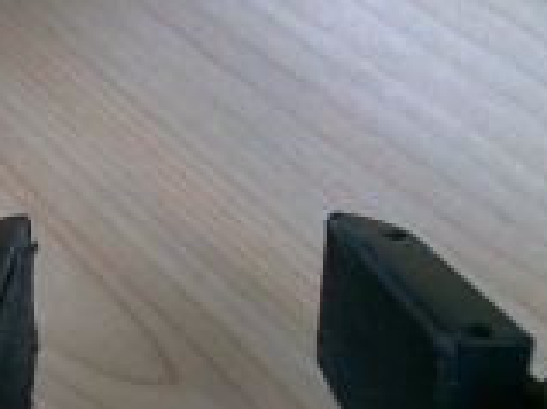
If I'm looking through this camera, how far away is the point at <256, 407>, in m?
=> 0.147 m
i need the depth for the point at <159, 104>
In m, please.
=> 0.144 m
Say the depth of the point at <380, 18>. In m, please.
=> 0.155 m
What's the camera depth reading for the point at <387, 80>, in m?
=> 0.155 m
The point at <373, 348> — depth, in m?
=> 0.088 m
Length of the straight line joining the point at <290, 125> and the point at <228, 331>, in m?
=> 0.042 m
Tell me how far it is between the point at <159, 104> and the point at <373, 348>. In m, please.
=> 0.074 m
